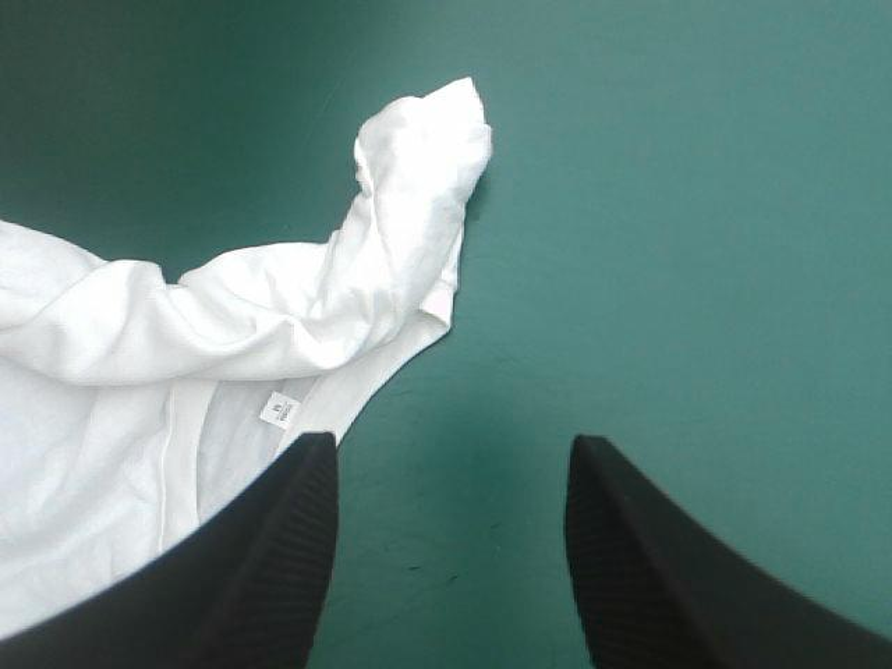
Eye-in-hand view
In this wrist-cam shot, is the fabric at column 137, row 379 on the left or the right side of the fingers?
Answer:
left
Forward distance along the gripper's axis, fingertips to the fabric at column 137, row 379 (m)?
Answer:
0.208 m
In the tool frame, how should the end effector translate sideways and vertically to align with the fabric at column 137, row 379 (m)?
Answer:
left: 0.156 m, then down: 0.086 m
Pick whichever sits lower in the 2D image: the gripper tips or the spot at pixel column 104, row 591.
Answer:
the spot at pixel column 104, row 591
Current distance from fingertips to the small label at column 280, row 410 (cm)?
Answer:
23.3 cm
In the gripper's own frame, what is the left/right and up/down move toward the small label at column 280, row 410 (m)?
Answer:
left: 0.083 m, then down: 0.097 m
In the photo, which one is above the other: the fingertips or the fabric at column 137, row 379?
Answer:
the fabric at column 137, row 379
